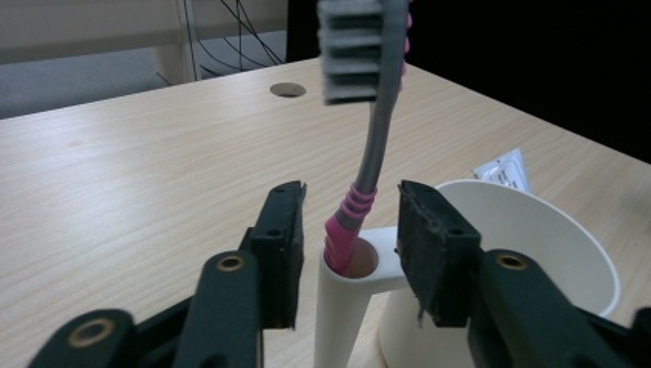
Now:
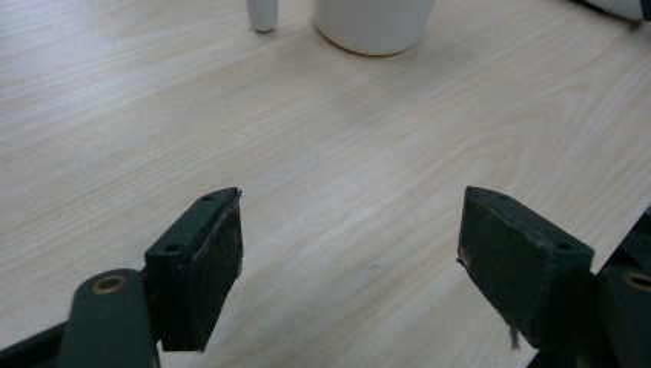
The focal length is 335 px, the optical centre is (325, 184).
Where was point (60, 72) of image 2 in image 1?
out of view
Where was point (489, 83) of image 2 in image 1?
out of view
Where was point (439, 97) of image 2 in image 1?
out of view
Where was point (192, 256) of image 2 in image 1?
on the gripper
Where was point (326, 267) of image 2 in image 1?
out of view
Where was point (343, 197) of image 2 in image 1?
out of view
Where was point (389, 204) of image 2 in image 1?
out of view
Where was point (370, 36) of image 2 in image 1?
out of view
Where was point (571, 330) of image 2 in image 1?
on the gripper
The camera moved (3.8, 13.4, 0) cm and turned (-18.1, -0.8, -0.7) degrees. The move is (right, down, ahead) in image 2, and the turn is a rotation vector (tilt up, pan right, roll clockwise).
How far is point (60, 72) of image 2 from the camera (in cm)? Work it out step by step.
In image 1: out of view, so can't triangulate
Estimated depth ≈ 16.6 cm
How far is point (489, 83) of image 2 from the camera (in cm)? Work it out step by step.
In image 1: out of view, so can't triangulate
Estimated depth ≈ 19.7 cm
